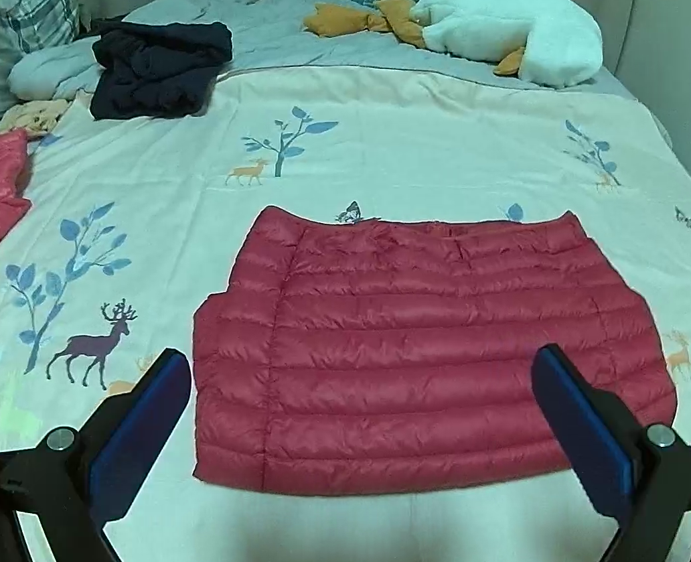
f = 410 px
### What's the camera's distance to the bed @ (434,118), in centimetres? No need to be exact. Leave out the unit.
71

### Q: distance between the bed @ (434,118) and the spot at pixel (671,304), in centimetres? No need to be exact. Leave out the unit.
52

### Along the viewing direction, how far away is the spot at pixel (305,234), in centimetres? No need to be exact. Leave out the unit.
40

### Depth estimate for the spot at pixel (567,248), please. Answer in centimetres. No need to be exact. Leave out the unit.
41

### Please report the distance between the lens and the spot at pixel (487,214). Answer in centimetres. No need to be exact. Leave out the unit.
54

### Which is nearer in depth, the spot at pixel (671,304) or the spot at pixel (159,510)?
spot at pixel (159,510)

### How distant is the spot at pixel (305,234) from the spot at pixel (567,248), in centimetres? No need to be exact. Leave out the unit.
28

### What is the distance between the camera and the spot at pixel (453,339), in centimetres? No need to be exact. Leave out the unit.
30

